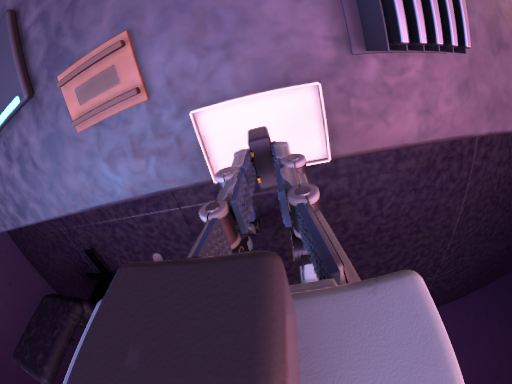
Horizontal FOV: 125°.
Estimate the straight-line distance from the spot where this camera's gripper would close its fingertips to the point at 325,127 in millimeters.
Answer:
112

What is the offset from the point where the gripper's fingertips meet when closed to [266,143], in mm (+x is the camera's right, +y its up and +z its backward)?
(3, 21, -6)

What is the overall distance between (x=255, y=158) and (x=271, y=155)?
0.013 meters

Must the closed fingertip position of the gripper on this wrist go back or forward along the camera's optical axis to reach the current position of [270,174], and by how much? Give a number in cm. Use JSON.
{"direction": "forward", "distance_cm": 2.0}

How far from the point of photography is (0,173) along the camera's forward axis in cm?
30.0

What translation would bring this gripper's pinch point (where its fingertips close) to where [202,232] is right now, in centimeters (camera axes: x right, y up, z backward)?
(-3.0, -3.5, 6.6)

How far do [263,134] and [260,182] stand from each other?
3.9 centimetres

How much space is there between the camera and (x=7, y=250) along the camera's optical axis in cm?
157.0

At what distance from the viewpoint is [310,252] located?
0.320 feet

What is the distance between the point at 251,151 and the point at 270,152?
1.5 cm

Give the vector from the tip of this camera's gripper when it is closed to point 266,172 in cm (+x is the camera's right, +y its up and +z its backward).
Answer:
(0.3, 0.0, -1.9)

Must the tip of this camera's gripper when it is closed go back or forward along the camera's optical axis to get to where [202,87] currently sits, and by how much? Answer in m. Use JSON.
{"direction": "forward", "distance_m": 0.059}

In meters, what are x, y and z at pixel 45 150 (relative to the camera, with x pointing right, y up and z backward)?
(-0.348, 0.069, -0.272)

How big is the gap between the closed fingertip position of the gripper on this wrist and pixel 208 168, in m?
0.130

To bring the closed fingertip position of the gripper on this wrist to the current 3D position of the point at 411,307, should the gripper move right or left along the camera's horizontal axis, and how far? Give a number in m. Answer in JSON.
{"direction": "right", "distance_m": 0.026}

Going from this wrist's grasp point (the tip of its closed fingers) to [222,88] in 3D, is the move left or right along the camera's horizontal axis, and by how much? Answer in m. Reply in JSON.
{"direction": "left", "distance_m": 0.041}

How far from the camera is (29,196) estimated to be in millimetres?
327

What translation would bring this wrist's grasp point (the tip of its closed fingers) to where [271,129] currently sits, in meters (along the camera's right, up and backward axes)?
(0.012, 0.053, -0.080)

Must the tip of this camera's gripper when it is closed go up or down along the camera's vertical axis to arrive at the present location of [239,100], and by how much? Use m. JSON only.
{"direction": "up", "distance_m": 0.081}

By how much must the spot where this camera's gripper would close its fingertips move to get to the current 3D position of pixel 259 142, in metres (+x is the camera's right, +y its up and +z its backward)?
(-0.003, 0.022, -0.005)
